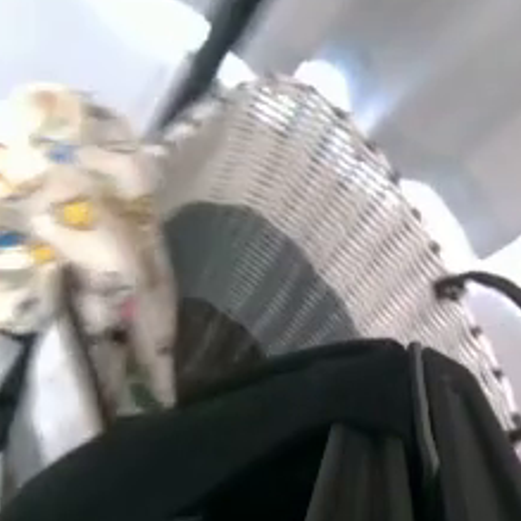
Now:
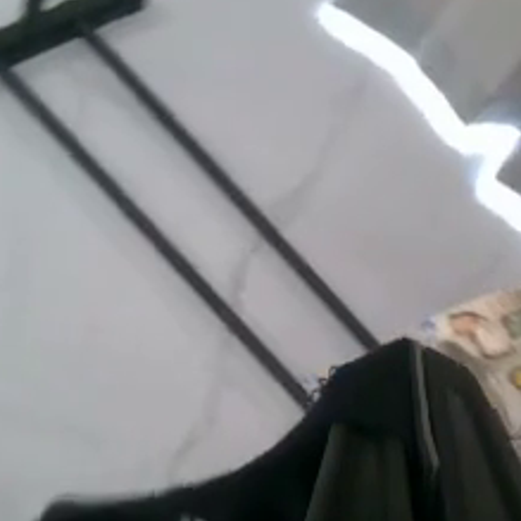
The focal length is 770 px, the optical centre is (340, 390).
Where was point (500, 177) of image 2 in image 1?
out of view
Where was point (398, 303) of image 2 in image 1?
hidden
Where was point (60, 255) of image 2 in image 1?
out of view
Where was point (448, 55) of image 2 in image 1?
out of view
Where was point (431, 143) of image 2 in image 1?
out of view
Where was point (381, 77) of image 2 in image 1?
out of view
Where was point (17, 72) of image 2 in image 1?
out of view
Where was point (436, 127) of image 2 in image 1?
out of view
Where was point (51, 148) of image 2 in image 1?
out of view
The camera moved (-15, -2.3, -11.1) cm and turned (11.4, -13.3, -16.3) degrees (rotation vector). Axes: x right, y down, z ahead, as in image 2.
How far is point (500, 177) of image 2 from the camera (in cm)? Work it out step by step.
In image 1: out of view, so can't triangulate
Estimated depth ≈ 133.0 cm
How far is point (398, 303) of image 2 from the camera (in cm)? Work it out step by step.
In image 1: hidden, so can't triangulate
Estimated depth ≈ 117.4 cm
